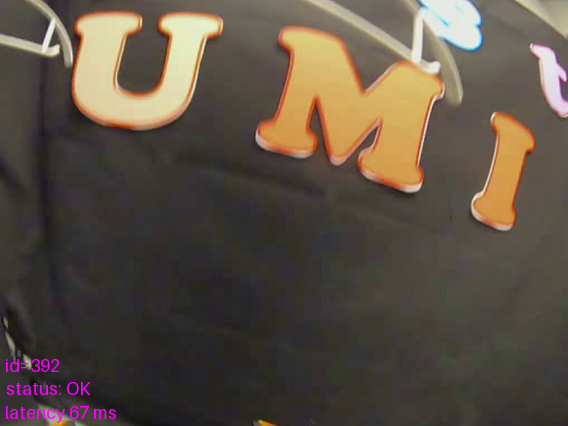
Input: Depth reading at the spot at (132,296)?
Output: The depth is 66.2 cm.
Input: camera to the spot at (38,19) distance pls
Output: Depth: 57.9 cm.
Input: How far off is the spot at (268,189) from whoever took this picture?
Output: Its depth is about 65.7 cm.
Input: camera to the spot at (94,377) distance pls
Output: Around 67.4 cm.
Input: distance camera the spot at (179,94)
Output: Close to 64.9 cm.
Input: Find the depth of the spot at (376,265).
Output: 67.2 cm, roughly.
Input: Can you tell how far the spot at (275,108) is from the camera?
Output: Its depth is about 65.1 cm.
